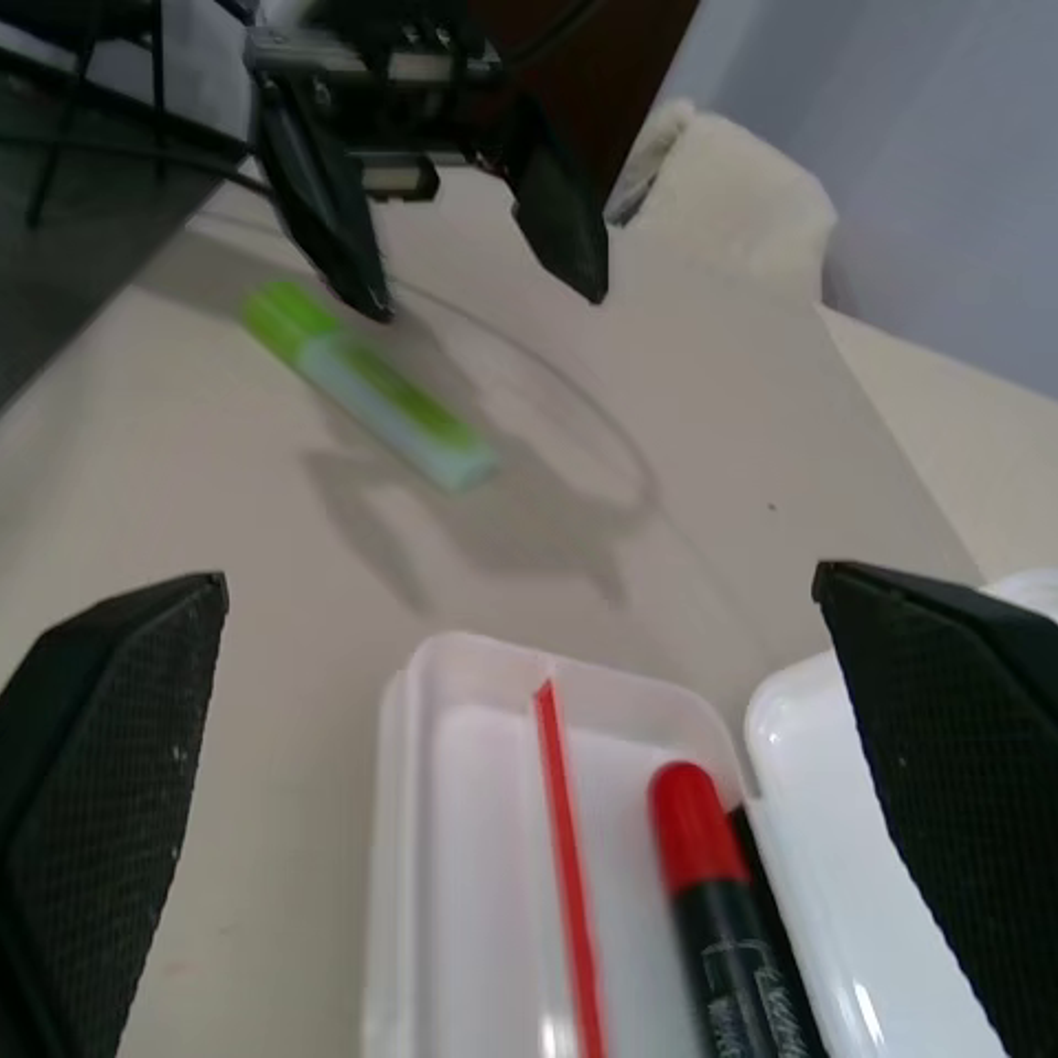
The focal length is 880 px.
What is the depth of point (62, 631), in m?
0.075
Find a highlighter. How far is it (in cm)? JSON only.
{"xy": [371, 384], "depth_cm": 30.9}
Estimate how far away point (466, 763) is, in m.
0.205
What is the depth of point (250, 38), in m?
0.237
